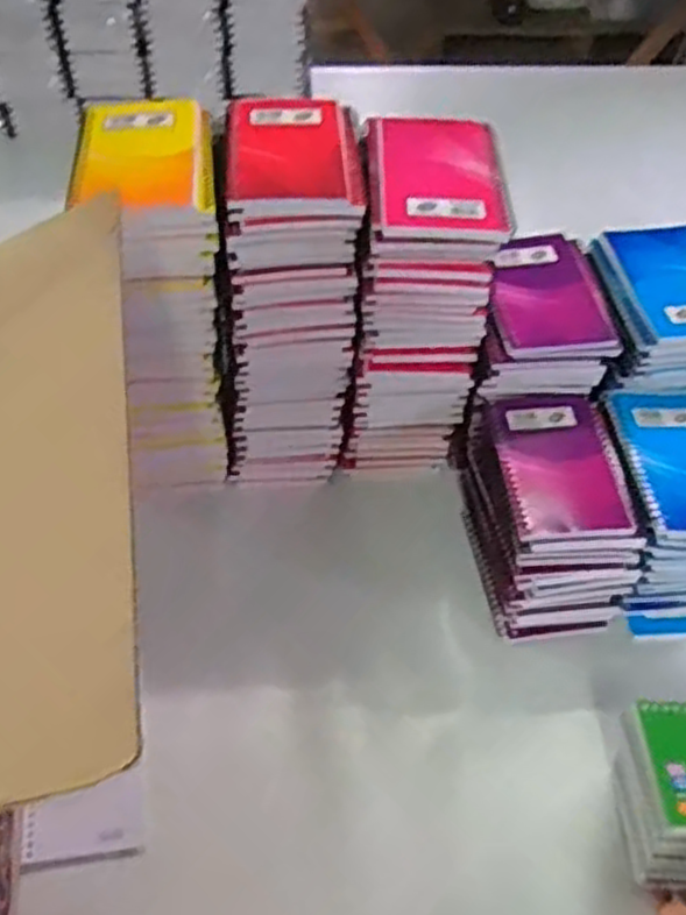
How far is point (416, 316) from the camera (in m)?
0.653
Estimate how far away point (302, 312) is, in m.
0.651
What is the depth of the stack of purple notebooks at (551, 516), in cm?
68.9
